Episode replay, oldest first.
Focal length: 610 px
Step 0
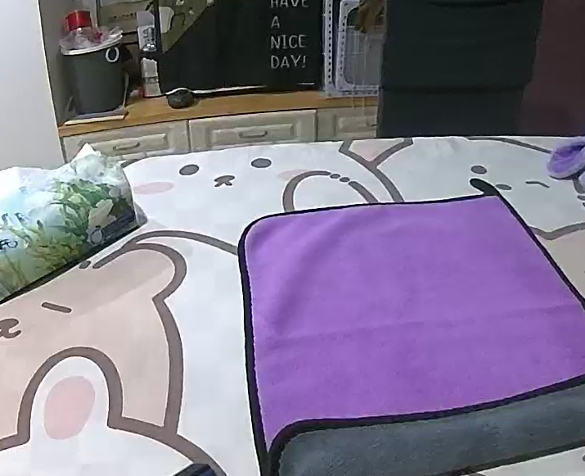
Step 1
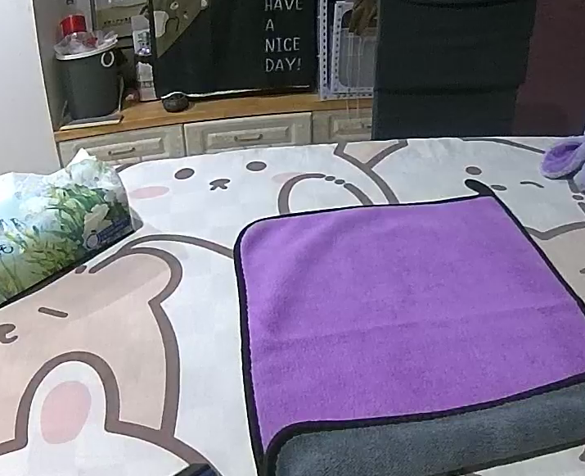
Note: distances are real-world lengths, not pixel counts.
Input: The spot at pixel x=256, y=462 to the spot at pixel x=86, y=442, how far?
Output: Approximately 13.2 centimeters
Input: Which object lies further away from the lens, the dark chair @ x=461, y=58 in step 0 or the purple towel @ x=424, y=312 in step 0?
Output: The dark chair
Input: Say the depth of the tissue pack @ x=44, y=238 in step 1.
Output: Approximately 55.6 centimeters
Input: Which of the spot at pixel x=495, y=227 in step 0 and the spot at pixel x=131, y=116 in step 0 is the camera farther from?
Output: The spot at pixel x=131, y=116 in step 0
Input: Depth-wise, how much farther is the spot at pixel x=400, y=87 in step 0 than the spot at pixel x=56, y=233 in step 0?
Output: Approximately 82.0 centimeters
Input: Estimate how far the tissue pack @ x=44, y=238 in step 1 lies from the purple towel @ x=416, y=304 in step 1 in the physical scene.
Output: Approximately 35.4 centimeters
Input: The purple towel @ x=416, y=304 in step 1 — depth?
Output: Approximately 51.3 centimeters
